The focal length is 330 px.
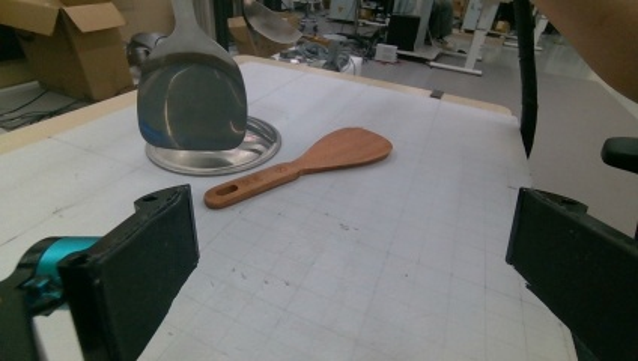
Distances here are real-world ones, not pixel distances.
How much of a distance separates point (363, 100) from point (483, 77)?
10.441 feet

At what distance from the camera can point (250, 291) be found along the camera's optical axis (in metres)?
0.215

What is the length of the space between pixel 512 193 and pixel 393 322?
0.221 m

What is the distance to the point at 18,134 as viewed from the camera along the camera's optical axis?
1.183 feet

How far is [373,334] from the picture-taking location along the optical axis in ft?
0.643

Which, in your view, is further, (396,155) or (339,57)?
(339,57)

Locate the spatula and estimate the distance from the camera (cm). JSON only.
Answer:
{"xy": [301, 170], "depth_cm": 33.0}

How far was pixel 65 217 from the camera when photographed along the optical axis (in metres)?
0.258

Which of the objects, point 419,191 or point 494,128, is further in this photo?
point 494,128

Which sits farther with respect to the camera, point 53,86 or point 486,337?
point 53,86

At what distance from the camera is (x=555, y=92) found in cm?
308.6

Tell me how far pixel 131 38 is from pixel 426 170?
8.469 feet

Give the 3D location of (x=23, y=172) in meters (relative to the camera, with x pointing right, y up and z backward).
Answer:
(-0.277, 0.008, -0.304)

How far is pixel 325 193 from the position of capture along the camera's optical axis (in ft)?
1.032

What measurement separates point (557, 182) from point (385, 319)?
6.203 ft

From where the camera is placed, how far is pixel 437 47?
3.616 metres

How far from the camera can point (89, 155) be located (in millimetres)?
337

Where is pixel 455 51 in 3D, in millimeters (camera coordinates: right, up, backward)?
(1513, 1436, -3619)
